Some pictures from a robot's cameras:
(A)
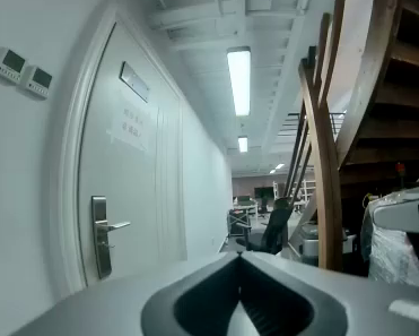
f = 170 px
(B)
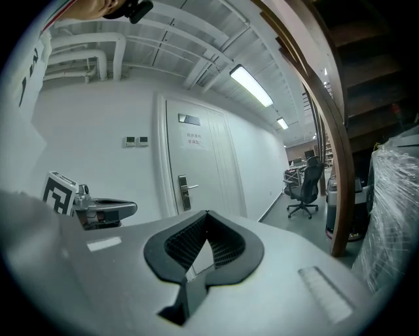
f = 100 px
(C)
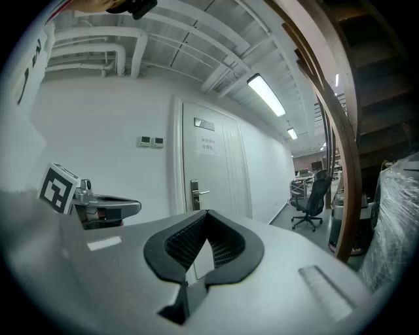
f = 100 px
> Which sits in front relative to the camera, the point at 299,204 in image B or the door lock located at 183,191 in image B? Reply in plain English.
The nearer one is the door lock located at 183,191 in image B.
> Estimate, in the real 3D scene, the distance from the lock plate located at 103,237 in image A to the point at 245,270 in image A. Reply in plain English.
Close to 72.0 centimetres.
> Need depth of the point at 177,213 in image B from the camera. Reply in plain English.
Maybe 79.8 centimetres.
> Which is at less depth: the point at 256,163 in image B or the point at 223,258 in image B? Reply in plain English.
It's the point at 223,258 in image B.
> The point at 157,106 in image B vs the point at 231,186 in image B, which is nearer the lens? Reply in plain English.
the point at 157,106 in image B
